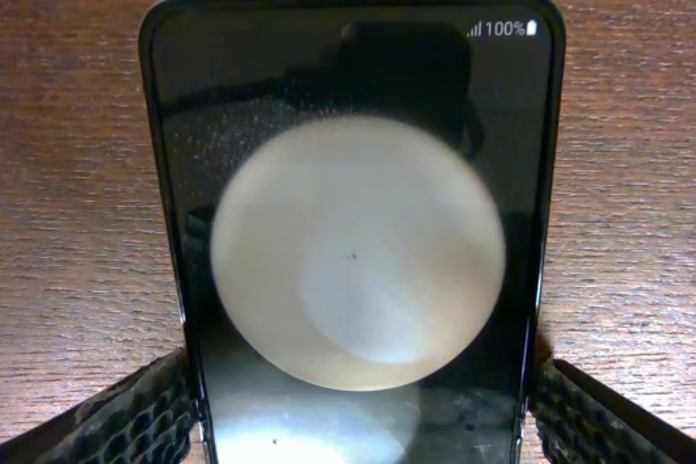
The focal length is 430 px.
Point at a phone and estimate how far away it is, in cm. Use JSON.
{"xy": [265, 63], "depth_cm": 7.2}
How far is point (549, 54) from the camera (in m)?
0.07
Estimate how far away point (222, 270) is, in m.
0.08
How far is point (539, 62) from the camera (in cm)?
7.3
